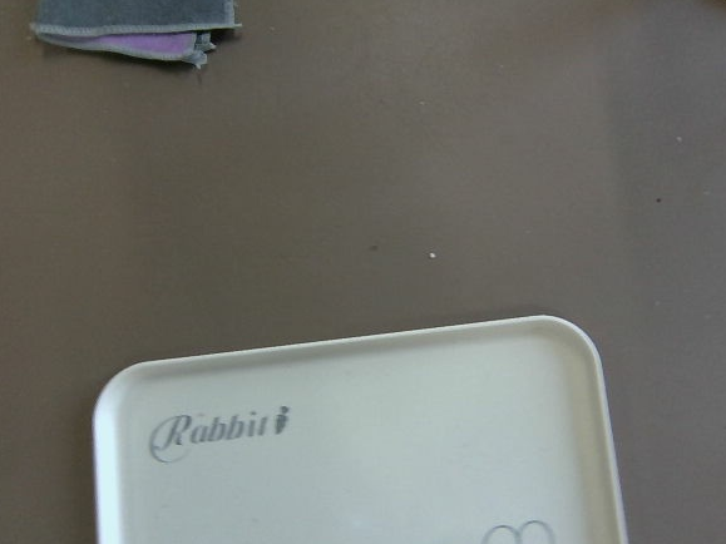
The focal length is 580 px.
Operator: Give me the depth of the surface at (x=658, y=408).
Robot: Around 14.2 inches.
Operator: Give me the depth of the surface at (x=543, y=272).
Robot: Around 14.7 inches.
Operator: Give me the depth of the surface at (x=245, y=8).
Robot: Around 15.6 inches.
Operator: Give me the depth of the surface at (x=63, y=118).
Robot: Around 15.2 inches.
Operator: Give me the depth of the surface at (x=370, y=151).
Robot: Around 15.1 inches.
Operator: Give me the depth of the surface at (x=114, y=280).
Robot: Around 14.7 inches.
